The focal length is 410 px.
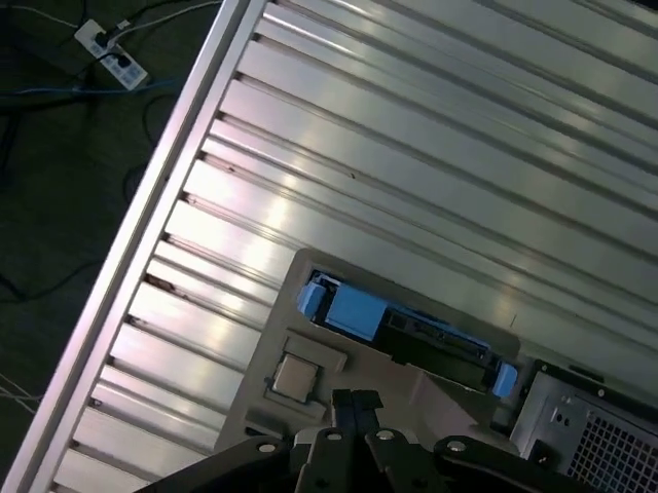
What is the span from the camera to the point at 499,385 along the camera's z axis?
20.3cm

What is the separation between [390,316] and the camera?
21.1 centimetres

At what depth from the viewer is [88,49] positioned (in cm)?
116.2

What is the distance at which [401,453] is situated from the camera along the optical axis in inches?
4.17

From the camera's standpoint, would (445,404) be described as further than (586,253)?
No

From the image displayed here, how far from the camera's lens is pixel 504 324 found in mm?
369

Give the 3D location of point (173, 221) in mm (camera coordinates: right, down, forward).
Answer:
(-137, -28, 362)

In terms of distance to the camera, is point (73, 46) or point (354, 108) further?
point (73, 46)

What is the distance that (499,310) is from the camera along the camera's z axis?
0.369 metres

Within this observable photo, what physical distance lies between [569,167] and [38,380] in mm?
1410

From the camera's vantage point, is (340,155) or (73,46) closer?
(340,155)

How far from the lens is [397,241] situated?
36.9cm

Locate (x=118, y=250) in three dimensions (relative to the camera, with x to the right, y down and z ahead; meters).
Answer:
(-0.185, -0.002, 0.360)

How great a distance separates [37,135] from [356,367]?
1270mm

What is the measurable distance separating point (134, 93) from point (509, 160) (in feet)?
3.798

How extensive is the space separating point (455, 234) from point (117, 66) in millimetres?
1193

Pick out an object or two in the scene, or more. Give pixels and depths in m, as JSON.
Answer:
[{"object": "stand", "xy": [257, 405], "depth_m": 0.350}, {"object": "disk", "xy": [411, 331], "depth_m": 0.211}, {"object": "case", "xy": [587, 432], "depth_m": 0.301}, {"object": "chip", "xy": [295, 377], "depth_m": 0.346}, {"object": "table", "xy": [411, 155], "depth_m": 0.374}]

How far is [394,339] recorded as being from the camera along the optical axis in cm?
21.1
